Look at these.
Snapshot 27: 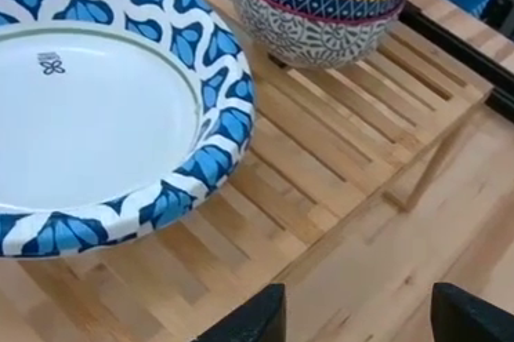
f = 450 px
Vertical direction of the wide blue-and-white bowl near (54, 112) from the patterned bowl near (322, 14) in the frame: down
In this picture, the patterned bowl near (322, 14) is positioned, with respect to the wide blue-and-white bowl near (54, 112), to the right.
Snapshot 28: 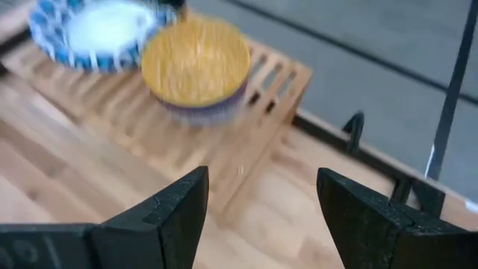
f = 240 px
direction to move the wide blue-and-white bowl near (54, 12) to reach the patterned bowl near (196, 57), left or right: right
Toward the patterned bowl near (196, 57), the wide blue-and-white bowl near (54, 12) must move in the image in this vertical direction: down.
